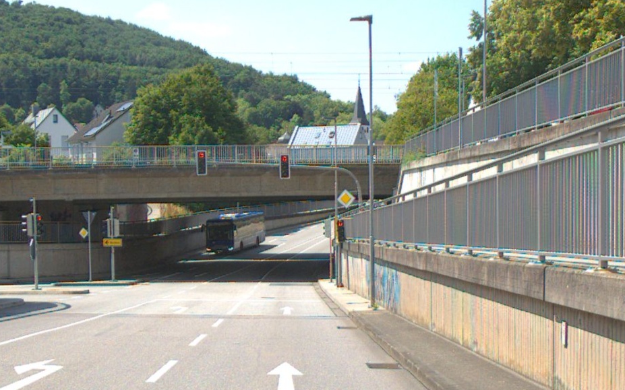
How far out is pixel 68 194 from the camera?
2600 inches

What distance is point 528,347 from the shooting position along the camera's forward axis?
42.7ft

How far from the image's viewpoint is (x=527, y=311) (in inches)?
511

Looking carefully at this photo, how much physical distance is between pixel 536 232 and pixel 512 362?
6.27ft

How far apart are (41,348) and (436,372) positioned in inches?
310

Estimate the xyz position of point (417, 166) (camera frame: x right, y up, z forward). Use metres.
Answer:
(5.05, 1.30, 52.83)

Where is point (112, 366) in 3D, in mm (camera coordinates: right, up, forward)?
(-2883, -2354, 15542)

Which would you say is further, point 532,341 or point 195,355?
point 195,355

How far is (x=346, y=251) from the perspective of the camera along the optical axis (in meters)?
49.9

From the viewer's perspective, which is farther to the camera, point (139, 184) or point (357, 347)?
point (139, 184)

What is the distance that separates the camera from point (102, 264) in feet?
236

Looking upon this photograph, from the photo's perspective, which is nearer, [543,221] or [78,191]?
[543,221]

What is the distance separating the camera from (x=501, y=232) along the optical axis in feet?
48.9

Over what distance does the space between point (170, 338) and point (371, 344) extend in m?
3.94

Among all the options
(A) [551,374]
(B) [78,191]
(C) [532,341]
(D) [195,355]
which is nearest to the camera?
(A) [551,374]

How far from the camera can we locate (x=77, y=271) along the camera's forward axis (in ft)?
226

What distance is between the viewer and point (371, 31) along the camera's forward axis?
105ft

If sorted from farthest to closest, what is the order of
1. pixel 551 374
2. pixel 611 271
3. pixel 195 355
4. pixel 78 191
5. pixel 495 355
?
pixel 78 191
pixel 195 355
pixel 495 355
pixel 551 374
pixel 611 271

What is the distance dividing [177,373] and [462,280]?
542 cm

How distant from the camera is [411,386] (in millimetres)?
13213

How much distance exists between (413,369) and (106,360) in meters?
4.72

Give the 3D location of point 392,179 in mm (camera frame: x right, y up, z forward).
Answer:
(5097, 927, 69796)

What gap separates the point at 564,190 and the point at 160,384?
535cm
